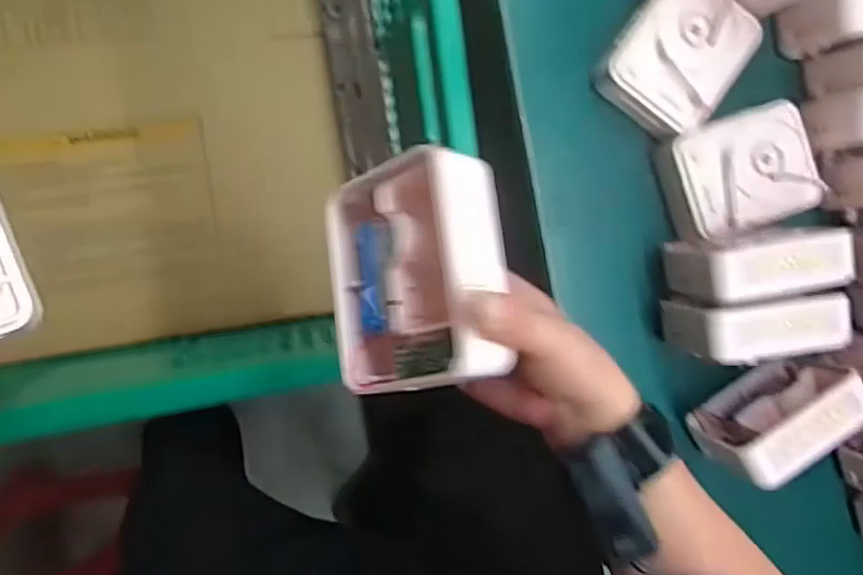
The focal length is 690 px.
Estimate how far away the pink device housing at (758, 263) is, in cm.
59.8
